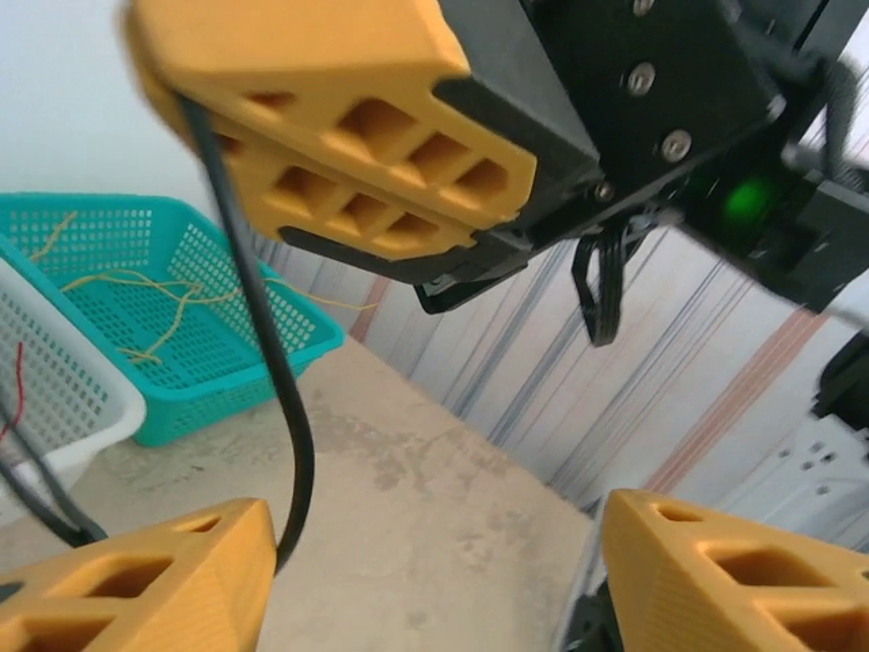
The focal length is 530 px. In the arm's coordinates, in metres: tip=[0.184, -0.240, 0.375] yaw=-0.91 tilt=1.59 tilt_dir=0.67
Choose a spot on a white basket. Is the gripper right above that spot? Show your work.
White basket: pixel (83, 406)
Spot straight below the gripper: below the image
Gap right in the image ≈ -0.187 m
Gap up in the image ≈ 0.289 m
Image right, in the arm's axes = (cos(yaw), sin(yaw)) = (cos(-0.91), sin(-0.91)) = (0.614, -0.790)
Image up, in the arm's axes = (-sin(yaw), cos(yaw)) = (0.790, 0.614)
Move = gap right × image right + gap up × image up = -0.187 × (0.614, -0.790) + 0.289 × (0.790, 0.614) = (0.113, 0.325) m
Goal = tip + move = (0.184, -0.240) + (0.113, 0.325) = (0.297, 0.085) m
Length of the move = √(0.113² + 0.325²) = 0.344 m
Lined up (within 0.02 m)? 0.344 ≥ 0.02, so no
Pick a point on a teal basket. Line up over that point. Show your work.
Teal basket: pixel (200, 393)
Spot straight below the gripper: below the image
Gap right in the image ≈ -0.107 m
Gap up in the image ≈ 0.315 m
Image right, in the arm's axes = (cos(yaw), sin(yaw)) = (cos(-0.91), sin(-0.91)) = (0.614, -0.790)
Image up, in the arm's axes = (-sin(yaw), cos(yaw)) = (0.790, 0.614)
Move = gap right × image right + gap up × image up = -0.107 × (0.614, -0.790) + 0.315 × (0.790, 0.614) = (0.183, 0.278) m
Goal = tip + move = (0.184, -0.240) + (0.183, 0.278) = (0.367, 0.038) m
Length of the move = √(0.183² + 0.278²) = 0.333 m
Lined up before the move (within 0.02 m)? 0.333 ≥ 0.02, so no
